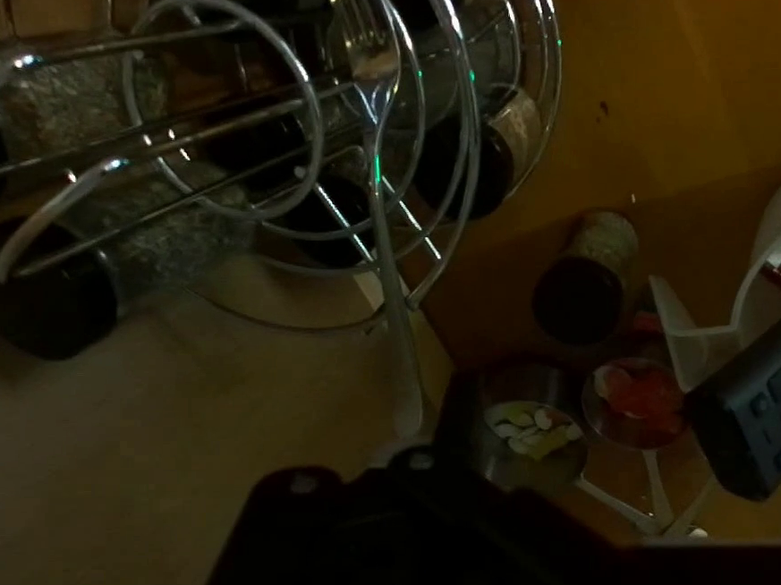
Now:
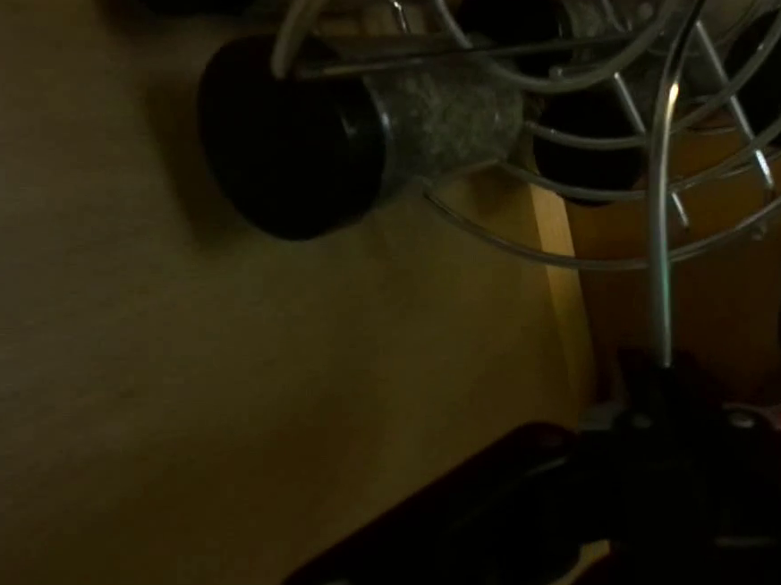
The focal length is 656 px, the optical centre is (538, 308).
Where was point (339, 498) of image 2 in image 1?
[189, 547]
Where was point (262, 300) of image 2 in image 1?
[73, 416]
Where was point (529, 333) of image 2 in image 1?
[369, 369]
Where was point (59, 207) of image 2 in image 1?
out of view
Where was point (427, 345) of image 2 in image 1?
[253, 408]
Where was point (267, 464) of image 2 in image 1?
[110, 536]
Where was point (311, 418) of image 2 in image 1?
[145, 492]
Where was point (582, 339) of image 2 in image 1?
[439, 358]
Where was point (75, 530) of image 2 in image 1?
out of view
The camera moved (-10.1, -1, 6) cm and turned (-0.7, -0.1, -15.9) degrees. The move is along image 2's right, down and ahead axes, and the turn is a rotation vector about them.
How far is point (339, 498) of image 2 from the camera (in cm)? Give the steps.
Match in image 1: (189, 547)
Lens distortion: small
With the camera's turn undone = (189, 547) rotated by (0.7, 0.1, 15.9) degrees = (141, 434)
Disparity in x = 141 - 339 = -198 px
Pixels from centre = 141 - 538 = -397 px
Depth = (focal length × move right - pixels from centre × move ahead) / disparity = (656 × (-10.1) - (-397) × 6) / (-198) = (-6625.6 - (-2382)) / (-198) = -4243.6 / (-198) = 21.4 cm
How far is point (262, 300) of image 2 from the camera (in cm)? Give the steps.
Match in image 1: (73, 416)
Lens distortion: small
With the camera's turn undone = (73, 416) rotated by (0.7, 0.1, 15.9) degrees = (64, 277)
Disparity in x = 64 - 262 = -198 px
Pixels from centre = 64 - 538 = -474 px
Depth = (focal length × move right - pixels from centre × move ahead) / disparity = (656 × (-10.1) - (-474) × 6) / (-198) = (-6625.6 - (-2844)) / (-198) = -3781.6 / (-198) = 19.1 cm
